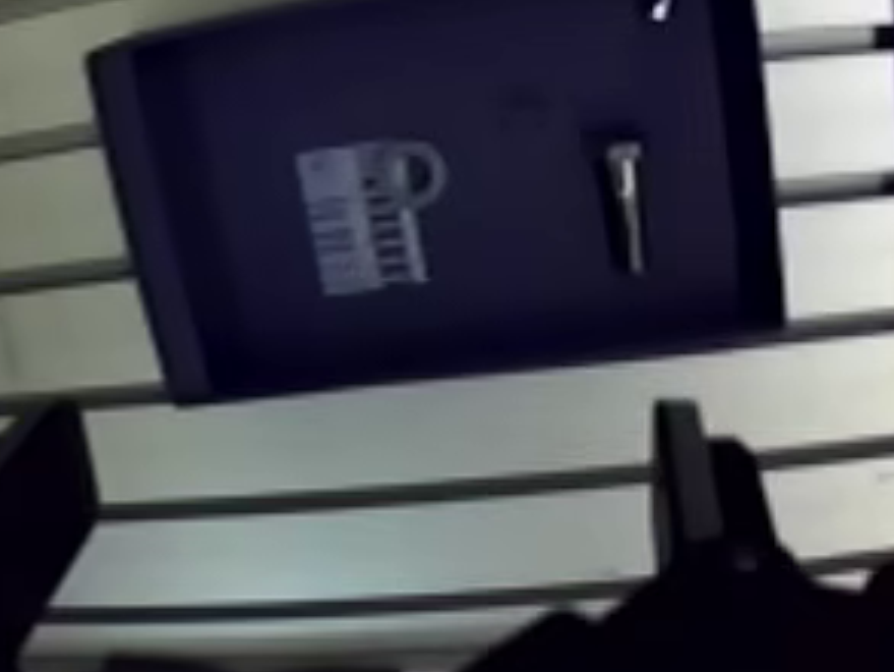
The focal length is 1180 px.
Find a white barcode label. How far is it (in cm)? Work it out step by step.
Position in the image: (367, 178)
Edge pixels: (365, 143), (389, 285)
Size in the image = sqrt((389 - 365)^2 + (285 - 143)^2) = 144 px
Real size: about 4.9 cm
Distance = focal length * real size / size in the image = 1180 * 4.9 / 144 = 40.2 cm
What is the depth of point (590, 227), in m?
0.387
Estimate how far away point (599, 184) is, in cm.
37.9
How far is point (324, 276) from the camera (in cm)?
39.4
